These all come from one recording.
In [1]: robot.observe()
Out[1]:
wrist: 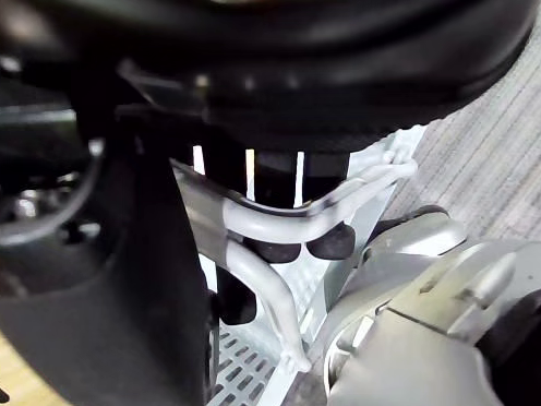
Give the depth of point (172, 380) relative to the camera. ~0.066m
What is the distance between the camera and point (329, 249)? ~0.119m
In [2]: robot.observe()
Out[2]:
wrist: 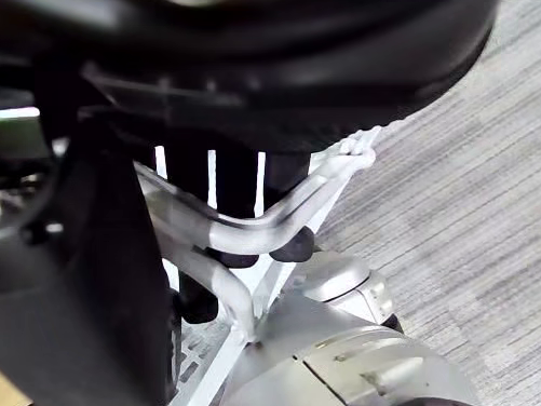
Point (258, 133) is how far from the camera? ~0.061m
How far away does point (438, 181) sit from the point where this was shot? ~0.660m
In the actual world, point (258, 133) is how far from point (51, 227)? ~0.037m
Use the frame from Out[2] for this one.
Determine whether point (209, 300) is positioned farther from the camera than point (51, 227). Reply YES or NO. YES
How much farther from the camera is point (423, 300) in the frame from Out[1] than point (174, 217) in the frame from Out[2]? 0.074m
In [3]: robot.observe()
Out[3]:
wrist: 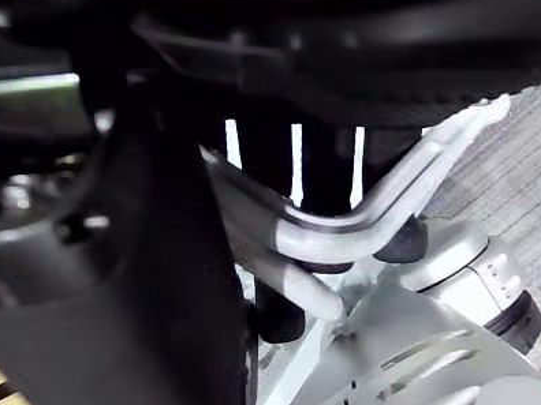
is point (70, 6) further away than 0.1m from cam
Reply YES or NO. NO
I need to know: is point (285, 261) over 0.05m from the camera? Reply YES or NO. YES
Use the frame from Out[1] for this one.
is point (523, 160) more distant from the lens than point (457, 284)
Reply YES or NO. YES
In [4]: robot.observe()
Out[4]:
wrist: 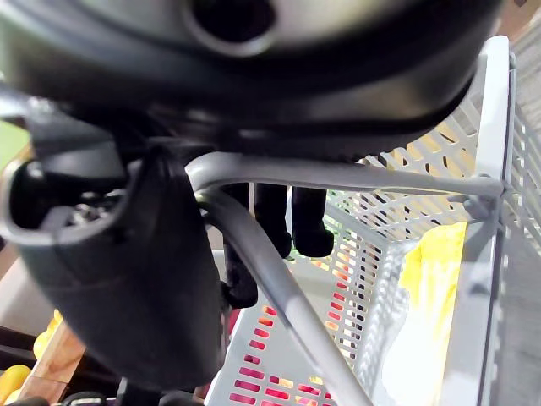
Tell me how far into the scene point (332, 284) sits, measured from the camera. ~0.334m
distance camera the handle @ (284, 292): ~0.081m
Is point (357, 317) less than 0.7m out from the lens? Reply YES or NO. YES
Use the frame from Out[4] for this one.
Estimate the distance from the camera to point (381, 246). ~0.365m
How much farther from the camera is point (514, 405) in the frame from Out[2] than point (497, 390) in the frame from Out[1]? 0.539m
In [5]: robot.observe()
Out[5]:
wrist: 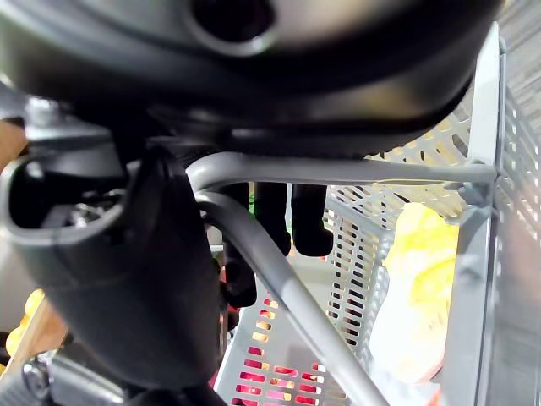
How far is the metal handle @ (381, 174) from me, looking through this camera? ~0.098m
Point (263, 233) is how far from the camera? ~0.084m
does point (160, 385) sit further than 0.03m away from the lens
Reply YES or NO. YES
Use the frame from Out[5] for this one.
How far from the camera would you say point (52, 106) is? ~0.048m
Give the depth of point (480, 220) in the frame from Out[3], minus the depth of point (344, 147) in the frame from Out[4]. 0.540m
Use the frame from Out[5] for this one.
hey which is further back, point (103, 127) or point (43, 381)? Point (43, 381)
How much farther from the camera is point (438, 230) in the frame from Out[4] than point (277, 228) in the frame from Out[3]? 0.240m
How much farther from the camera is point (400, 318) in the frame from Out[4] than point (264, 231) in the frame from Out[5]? 0.240m
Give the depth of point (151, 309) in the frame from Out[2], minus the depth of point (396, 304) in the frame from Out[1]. -0.109m
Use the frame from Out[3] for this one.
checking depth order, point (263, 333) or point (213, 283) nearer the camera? Point (213, 283)
